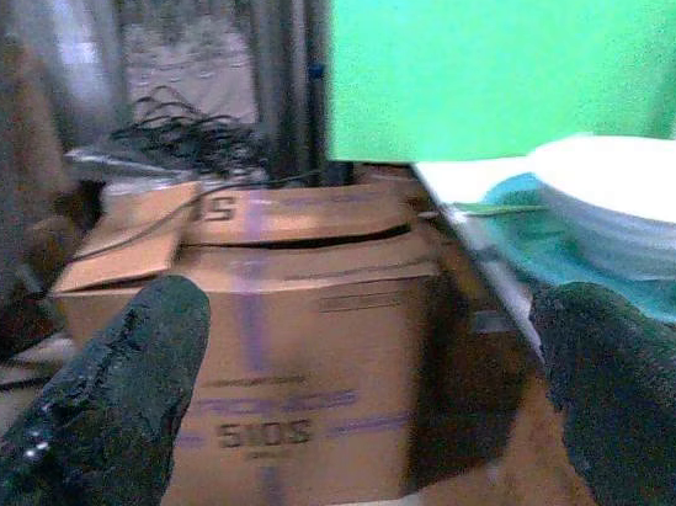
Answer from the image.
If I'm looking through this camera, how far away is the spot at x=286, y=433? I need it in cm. 78.9 centimetres
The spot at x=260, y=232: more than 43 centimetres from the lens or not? Yes
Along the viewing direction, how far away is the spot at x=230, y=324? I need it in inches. 26.5 inches
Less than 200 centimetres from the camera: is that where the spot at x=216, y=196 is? Yes
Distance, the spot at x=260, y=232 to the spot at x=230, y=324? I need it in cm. 18.8 centimetres
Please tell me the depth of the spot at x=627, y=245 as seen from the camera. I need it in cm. 30.4 centimetres
